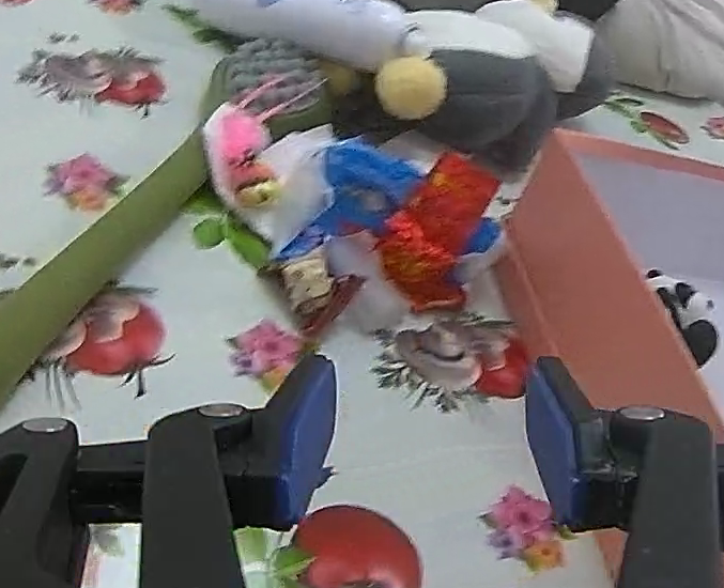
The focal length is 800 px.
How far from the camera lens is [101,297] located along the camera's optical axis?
0.466m

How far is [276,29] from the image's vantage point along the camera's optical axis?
0.651 meters

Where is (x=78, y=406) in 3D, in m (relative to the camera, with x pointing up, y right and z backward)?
(-0.063, -0.151, -0.407)

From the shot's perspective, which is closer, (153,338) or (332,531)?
(332,531)

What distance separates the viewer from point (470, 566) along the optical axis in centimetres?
41.6

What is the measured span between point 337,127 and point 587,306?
281mm

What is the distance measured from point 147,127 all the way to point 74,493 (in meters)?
0.536

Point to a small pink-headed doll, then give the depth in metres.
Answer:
(248, 150), 0.558 metres

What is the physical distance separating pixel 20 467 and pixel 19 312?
342 millimetres

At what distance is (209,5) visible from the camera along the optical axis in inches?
26.89

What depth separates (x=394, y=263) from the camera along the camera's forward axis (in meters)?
0.540

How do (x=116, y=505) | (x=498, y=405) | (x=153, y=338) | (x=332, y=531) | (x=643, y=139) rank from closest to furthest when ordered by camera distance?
(x=116, y=505), (x=332, y=531), (x=153, y=338), (x=498, y=405), (x=643, y=139)

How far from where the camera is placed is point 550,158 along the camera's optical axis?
553 millimetres

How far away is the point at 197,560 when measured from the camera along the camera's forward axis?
2.88 inches

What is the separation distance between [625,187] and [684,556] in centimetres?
56.3

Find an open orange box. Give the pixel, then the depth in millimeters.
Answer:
(569, 257), 517 millimeters

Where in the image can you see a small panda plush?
[687,310]

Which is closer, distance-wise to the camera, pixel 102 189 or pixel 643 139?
pixel 102 189

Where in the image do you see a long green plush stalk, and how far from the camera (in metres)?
(82,257), 0.448 metres

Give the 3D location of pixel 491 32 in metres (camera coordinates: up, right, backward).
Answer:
(0.227, 0.112, -0.667)

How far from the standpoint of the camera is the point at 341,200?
1.799 feet
